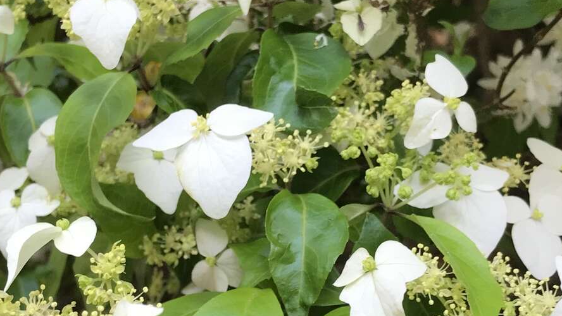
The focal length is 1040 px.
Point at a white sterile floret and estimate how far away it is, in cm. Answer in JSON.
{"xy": [209, 152], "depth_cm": 28.6}
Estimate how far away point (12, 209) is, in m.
0.35
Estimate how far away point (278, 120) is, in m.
0.31
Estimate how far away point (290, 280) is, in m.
0.28
